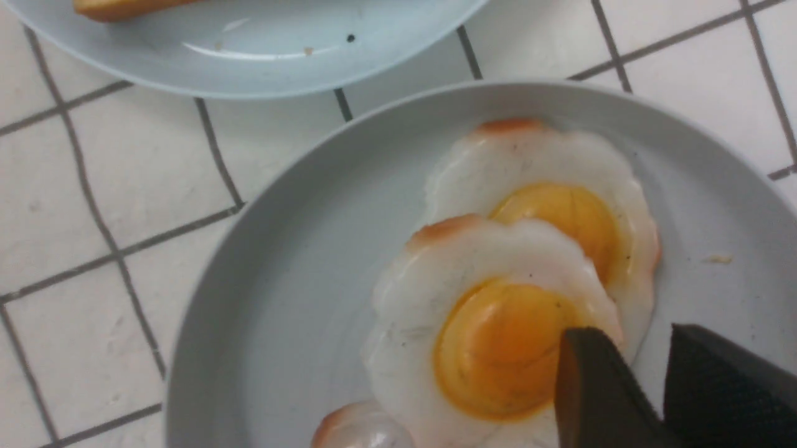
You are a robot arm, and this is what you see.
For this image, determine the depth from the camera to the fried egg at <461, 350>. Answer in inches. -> 6.0
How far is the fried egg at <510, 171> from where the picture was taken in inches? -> 6.3
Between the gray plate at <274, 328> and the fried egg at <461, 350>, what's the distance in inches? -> 2.3
